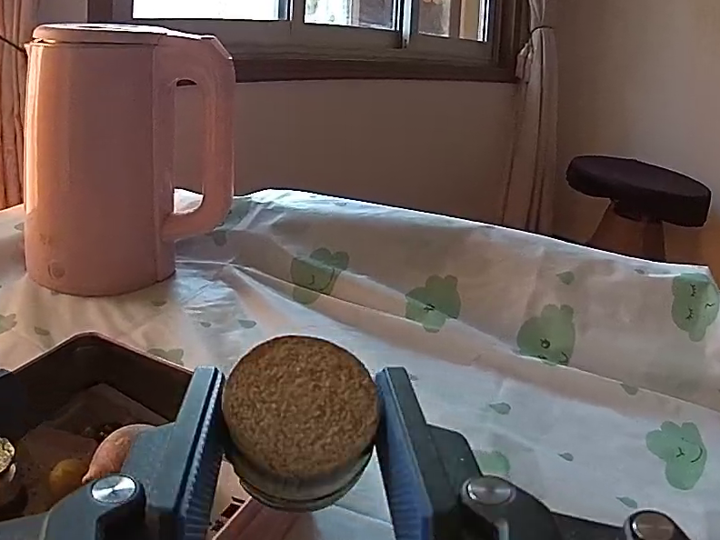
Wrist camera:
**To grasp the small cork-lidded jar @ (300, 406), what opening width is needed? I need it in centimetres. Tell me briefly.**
roughly 2.9 cm

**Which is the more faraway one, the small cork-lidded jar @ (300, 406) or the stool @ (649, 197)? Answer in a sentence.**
The stool is deeper.

